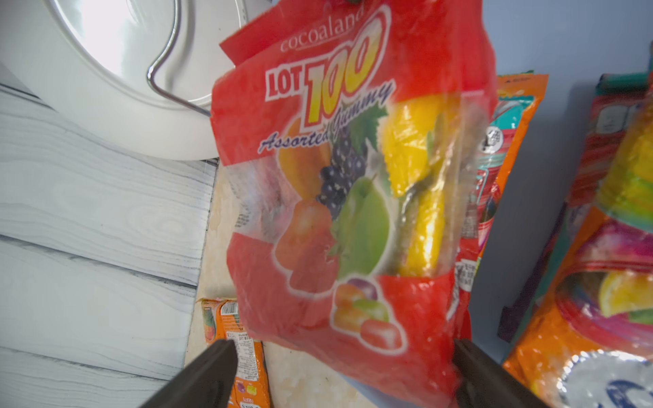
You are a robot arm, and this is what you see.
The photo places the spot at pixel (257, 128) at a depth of 11 cm.
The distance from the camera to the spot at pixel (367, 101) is 7 cm.
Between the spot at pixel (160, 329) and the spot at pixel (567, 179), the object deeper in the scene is the spot at pixel (160, 329).
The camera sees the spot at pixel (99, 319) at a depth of 33 cm.
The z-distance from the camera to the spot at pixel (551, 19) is 13 cm.
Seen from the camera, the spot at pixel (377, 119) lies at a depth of 7 cm.
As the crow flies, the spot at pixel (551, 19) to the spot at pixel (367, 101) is 15 cm.
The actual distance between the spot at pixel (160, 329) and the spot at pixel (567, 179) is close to 57 cm.
